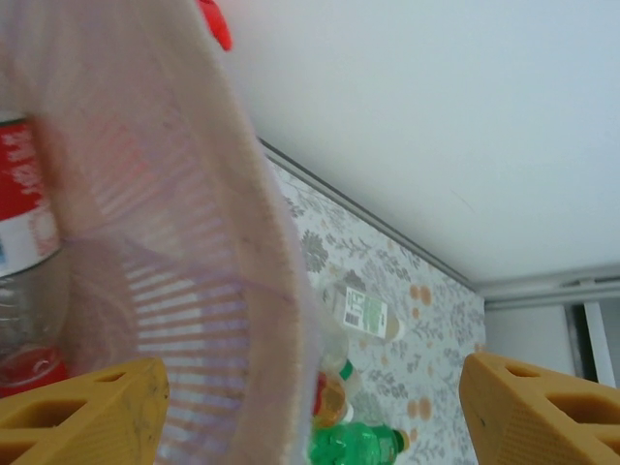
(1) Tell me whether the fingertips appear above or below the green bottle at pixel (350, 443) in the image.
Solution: The fingertips appear above the green bottle at pixel (350, 443) in the image.
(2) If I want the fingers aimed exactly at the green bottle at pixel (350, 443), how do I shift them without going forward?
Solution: In the wrist camera view, aligning the jaws with the green bottle at pixel (350, 443) takes a move of 4.8 centimetres to the right and 34.8 centimetres down.
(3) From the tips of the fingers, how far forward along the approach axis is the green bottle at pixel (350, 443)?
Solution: In the gripper's forward direction, the gap from the tips to the green bottle at pixel (350, 443) measures 23.1 centimetres.
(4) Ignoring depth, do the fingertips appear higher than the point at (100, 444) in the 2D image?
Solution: Yes.
